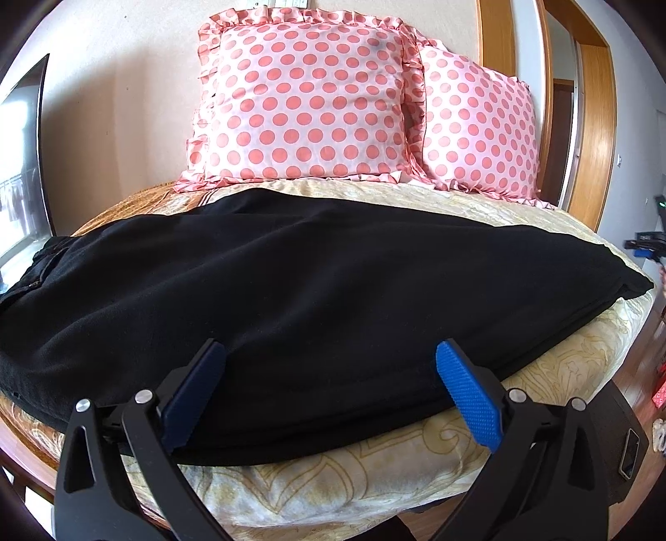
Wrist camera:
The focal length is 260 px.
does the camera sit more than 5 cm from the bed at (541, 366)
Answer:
yes
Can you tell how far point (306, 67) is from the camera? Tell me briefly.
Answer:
39.7 cm from the camera.
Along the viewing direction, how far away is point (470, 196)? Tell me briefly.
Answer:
Its depth is about 47.8 cm.
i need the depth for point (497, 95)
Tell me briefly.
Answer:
Estimated at 43.3 cm.
